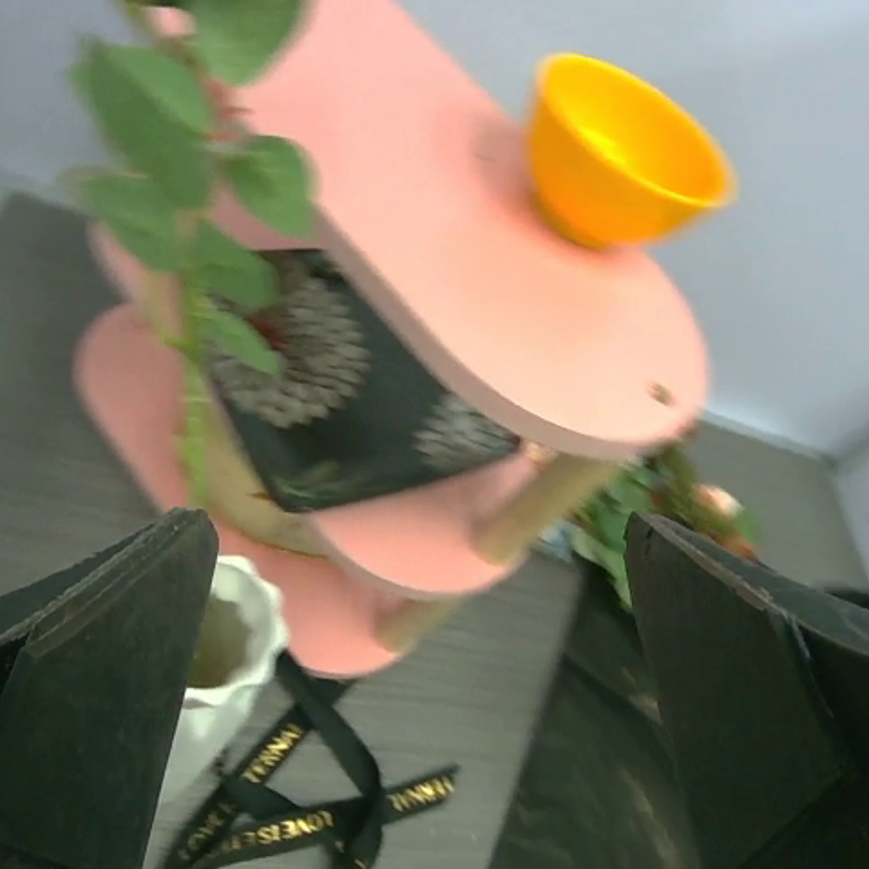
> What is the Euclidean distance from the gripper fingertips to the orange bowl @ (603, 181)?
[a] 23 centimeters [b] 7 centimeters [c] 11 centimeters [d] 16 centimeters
[a] 23 centimeters
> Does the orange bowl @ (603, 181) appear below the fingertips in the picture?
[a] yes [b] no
[b] no
